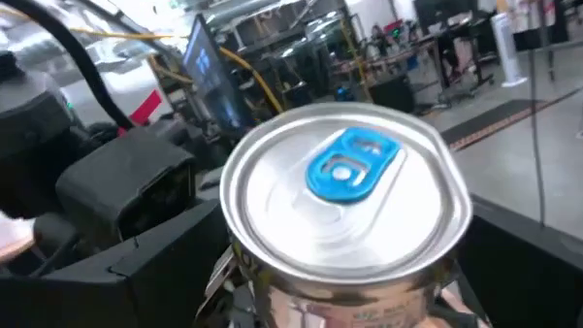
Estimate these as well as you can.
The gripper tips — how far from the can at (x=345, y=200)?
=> 12 millimeters
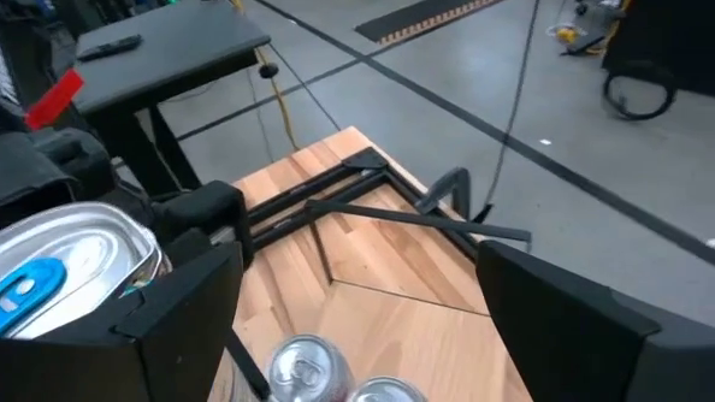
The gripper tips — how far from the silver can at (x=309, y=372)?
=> 199 millimeters
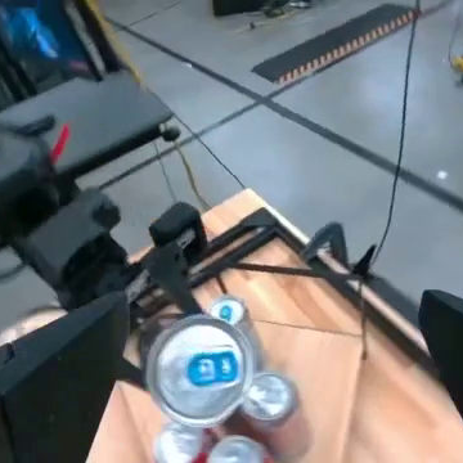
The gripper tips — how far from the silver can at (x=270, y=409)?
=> 360 millimeters
